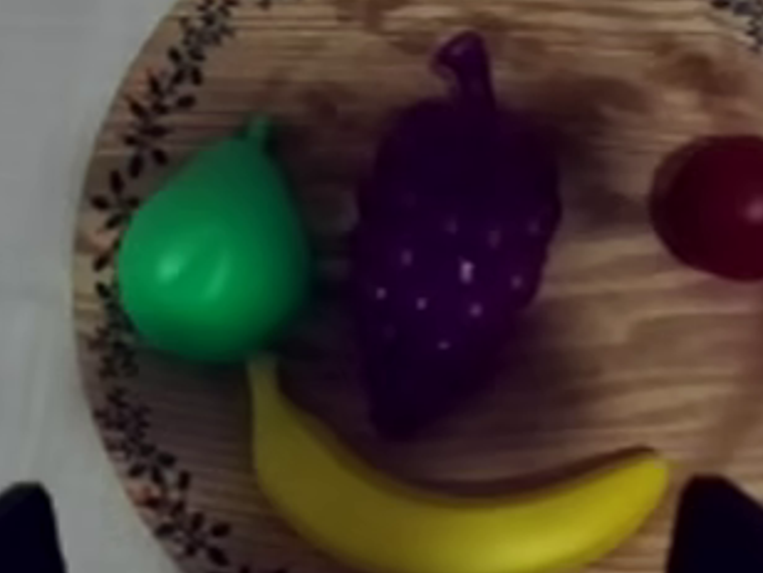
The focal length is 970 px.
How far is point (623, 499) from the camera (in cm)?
30.5
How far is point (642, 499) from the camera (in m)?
0.307
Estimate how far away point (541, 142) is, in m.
0.303
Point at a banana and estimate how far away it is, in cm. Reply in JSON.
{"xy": [419, 537], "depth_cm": 30.4}
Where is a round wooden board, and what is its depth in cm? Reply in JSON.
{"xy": [662, 45], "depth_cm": 32.8}
